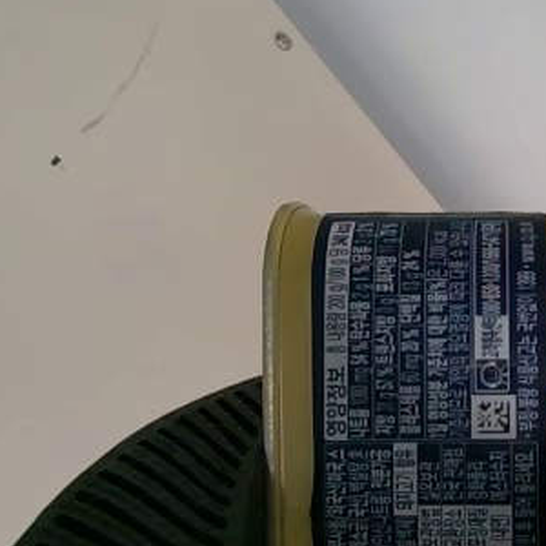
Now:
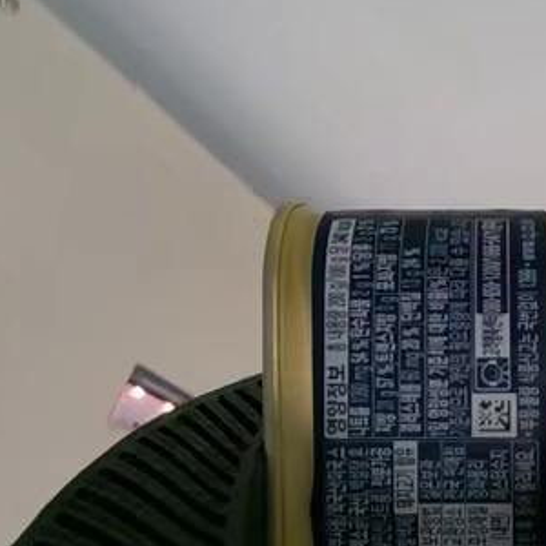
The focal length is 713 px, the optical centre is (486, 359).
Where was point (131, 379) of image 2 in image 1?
hidden
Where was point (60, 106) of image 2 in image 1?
[308, 137]
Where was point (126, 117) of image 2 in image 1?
[358, 151]
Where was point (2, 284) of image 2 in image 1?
[239, 290]
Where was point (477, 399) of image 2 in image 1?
moved
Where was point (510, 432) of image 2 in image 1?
moved
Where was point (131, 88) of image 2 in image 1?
[366, 125]
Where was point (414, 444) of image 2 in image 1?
moved
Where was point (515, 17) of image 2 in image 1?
out of view
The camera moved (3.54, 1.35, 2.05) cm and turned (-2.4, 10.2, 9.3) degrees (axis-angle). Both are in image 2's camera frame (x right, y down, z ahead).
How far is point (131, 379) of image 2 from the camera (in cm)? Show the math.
Same point in image 1: hidden, so can't triangulate
Estimated depth ≈ 50.9 cm
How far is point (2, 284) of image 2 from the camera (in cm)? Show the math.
Same point in image 1: (239, 290)
Lens distortion: too large to triangulate
Estimated depth ≈ 44.9 cm
